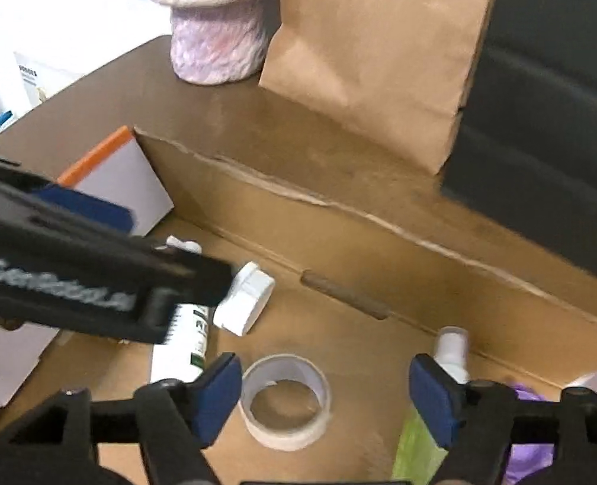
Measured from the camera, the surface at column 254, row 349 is 9.6 inches away.
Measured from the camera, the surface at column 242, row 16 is 15.4 inches away.
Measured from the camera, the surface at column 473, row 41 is 10.7 inches away.
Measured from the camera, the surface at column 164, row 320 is 4.4 inches away.
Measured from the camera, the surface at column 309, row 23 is 14.4 inches away.
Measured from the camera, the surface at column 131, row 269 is 4.0 inches away.
